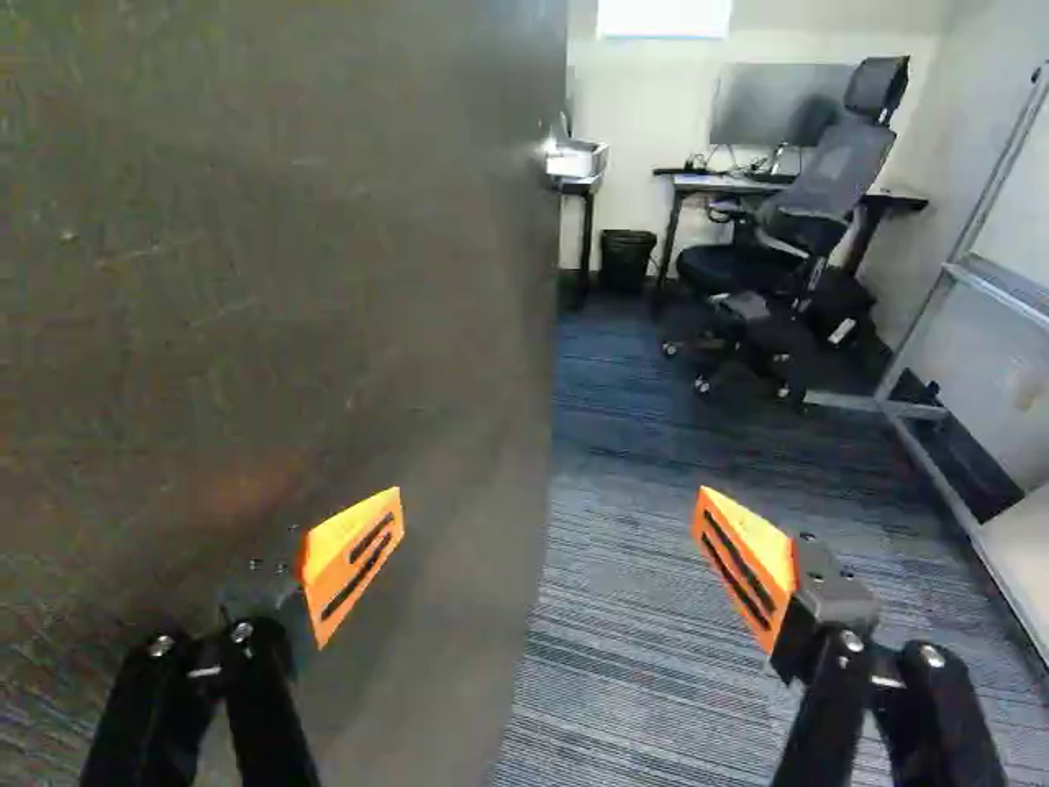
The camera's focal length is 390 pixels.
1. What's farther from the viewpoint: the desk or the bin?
the bin
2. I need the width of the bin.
0.32 m
